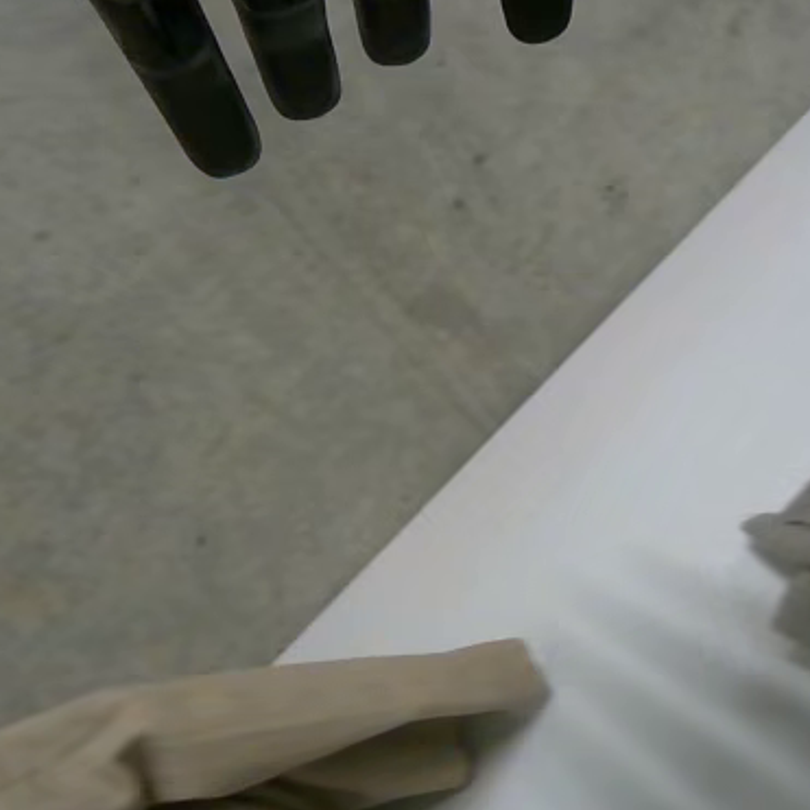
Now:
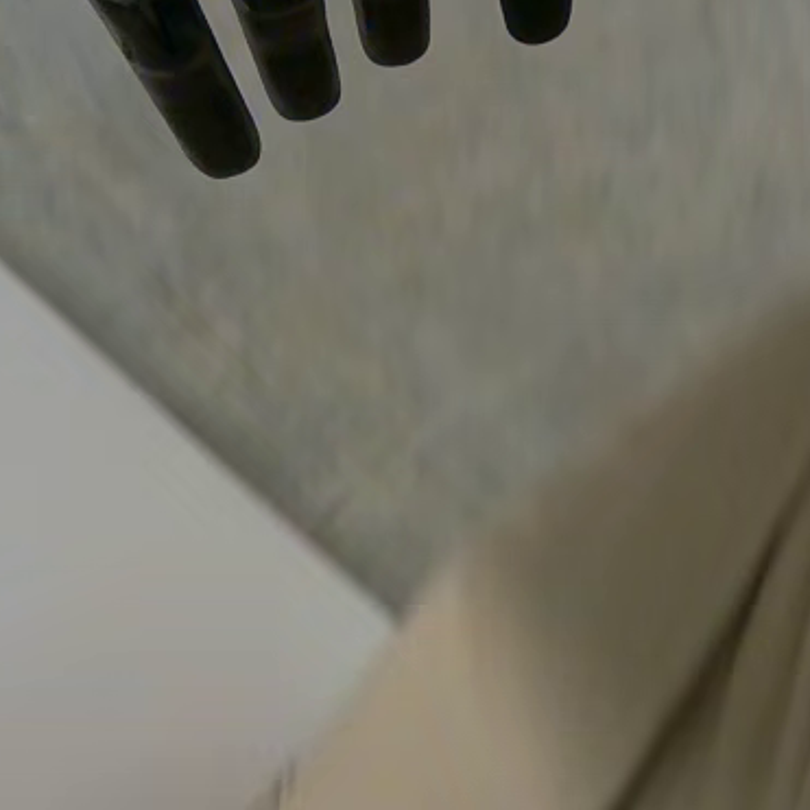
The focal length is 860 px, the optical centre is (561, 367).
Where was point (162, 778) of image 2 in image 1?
out of view
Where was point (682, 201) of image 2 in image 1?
[124, 553]
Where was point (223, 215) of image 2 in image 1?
out of view
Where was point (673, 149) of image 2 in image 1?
[112, 508]
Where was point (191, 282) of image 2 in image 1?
out of view
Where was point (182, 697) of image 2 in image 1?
out of view
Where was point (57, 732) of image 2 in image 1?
out of view
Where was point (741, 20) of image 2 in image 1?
[170, 395]
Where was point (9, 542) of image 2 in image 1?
out of view
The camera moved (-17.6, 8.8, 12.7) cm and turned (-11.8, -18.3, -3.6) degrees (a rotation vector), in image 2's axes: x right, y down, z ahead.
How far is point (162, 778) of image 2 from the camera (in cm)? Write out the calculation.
Same point in image 1: out of view, so can't triangulate
Depth ≈ 46.4 cm
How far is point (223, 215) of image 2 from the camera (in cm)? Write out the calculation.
Same point in image 1: out of view, so can't triangulate
Depth ≈ 50.2 cm
